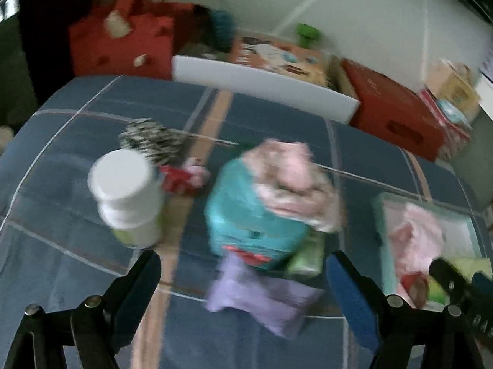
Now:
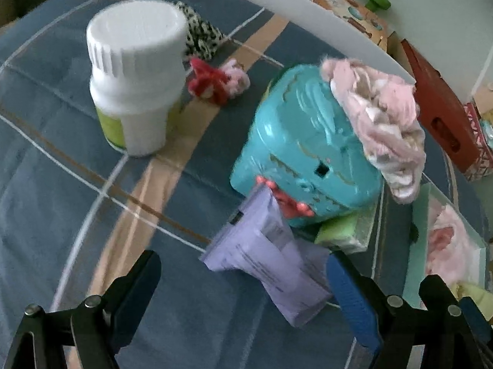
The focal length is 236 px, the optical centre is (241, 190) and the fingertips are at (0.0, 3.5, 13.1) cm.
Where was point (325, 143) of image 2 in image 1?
[251, 217]
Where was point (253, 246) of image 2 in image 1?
[231, 290]
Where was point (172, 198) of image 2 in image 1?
[176, 271]
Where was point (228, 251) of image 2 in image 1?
[219, 297]
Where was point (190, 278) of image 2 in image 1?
[200, 321]
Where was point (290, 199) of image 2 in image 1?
[249, 254]
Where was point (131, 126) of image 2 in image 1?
[135, 233]
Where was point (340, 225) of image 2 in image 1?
[295, 259]
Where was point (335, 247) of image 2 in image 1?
[298, 275]
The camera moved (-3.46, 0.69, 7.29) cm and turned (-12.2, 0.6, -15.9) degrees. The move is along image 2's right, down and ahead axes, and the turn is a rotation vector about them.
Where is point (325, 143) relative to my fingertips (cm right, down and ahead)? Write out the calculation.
Match in image 1: (251, 217)
Lens distortion: small
Corrected for the turn = (251, 217) rotated by (12.2, -0.6, 15.9) degrees = (248, 169)
Disparity in x = 248 - 325 = -77 px
Pixels from centre = 248 - 241 = 7 px
Depth = (focal length × move right - pixels from centre × move ahead) / disparity = (236 × (-3.46) - 7 × 7.29) / (-77) = (-816.56 - 51.03) / (-77) = -867.59 / (-77) = 11.3 cm
Right of the camera ≈ 4.2 cm
Down from the camera ≈ -2.4 cm
Offset = (right, down, depth) - fingertips = (4.2, -2.4, 11.3) - (0.0, 3.5, 13.1) = (4.2, -5.9, -1.8) cm
Between the fingers? no
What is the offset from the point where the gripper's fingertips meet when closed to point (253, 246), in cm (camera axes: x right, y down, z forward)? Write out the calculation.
Match in image 1: (231, 290)
Lens distortion: too large to triangulate
Depth ≈ 12.9 cm
Right of the camera = (x - centre x) × depth / focal length = (253 - 241) × 12.9 / 236 = 0.7 cm
Down from the camera = (y - centre y) × depth / focal length = (246 - 190) × 12.9 / 236 = 3.1 cm
Offset = (right, down, depth) - fingertips = (0.7, 3.1, 12.9) - (0.0, 3.5, 13.1) = (0.7, -0.4, -0.2) cm
Between the fingers? yes
